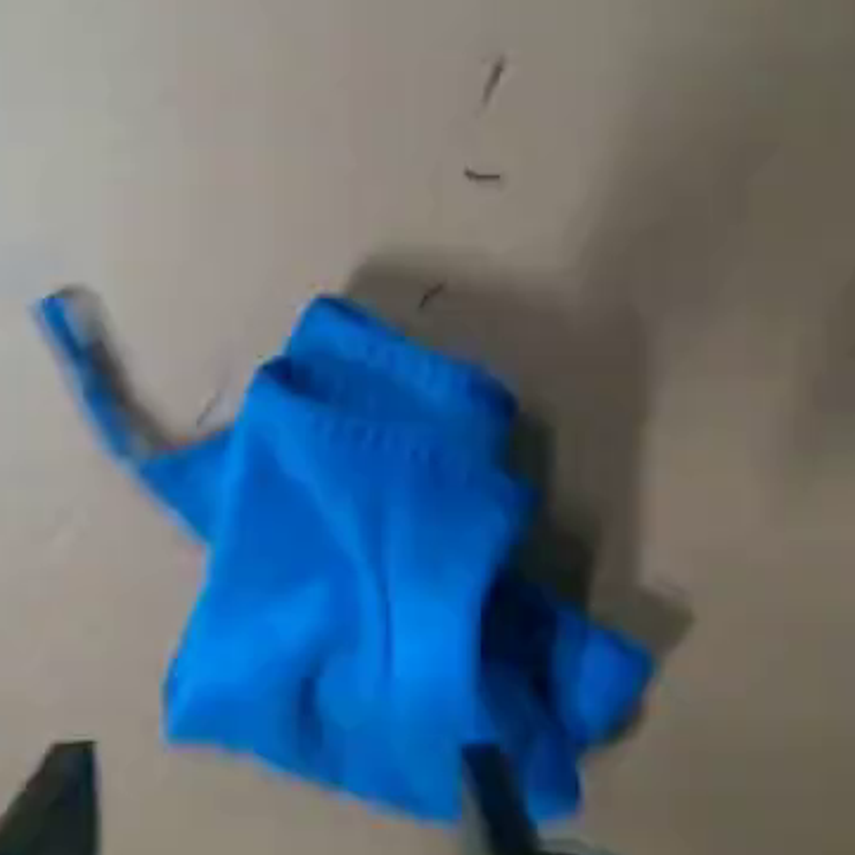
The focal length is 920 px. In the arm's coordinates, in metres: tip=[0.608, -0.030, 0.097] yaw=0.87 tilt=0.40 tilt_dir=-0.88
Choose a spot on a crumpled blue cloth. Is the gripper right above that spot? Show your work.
Crumpled blue cloth: pixel (380, 581)
Where the gripper would land: (313, 570)
Gap right in the picture ≈ 0.015 m
Gap up in the picture ≈ 0.001 m
Picture right, in the arm's axes = (cos(yaw), sin(yaw)) = (cos(0.87), sin(0.87)) = (0.645, 0.764)
Picture up, in the arm's axes = (-sin(yaw), cos(yaw)) = (-0.764, 0.645)
Move = gap right × picture right + gap up × picture up = 0.015 × (0.645, 0.764) + 0.001 × (-0.764, 0.645) = (0.009, 0.012) m
Goal = tip + move = (0.608, -0.030) + (0.009, 0.012) = (0.617, -0.018) m
Distance to move = √(0.009² + 0.012²) = 0.015 m
Lined up (within 0.02 m)? 0.015 < 0.02, so yes
